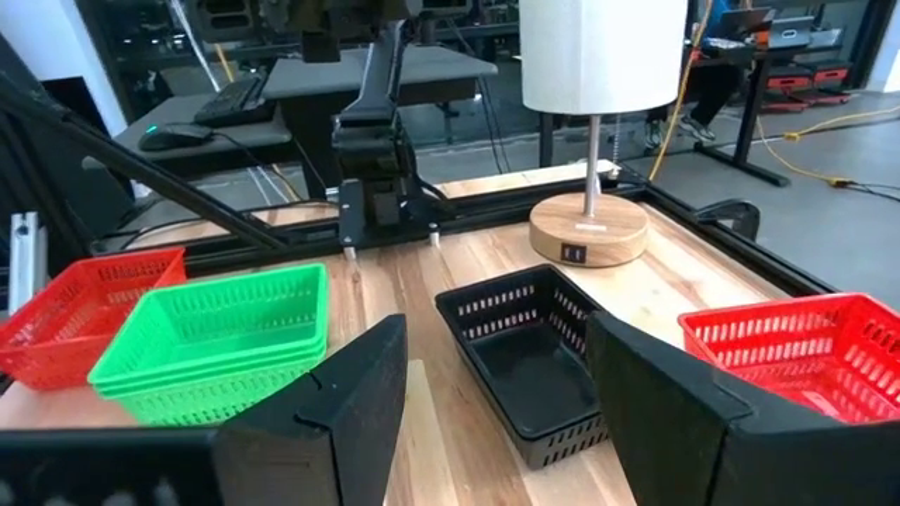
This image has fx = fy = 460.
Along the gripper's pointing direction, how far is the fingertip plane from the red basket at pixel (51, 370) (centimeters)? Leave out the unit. 21.8
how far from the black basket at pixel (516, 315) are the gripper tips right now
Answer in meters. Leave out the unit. 0.301
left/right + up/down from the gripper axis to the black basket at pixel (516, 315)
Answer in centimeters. right 4.0, down 13.7
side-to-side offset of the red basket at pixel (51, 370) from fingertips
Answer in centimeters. left 34.6
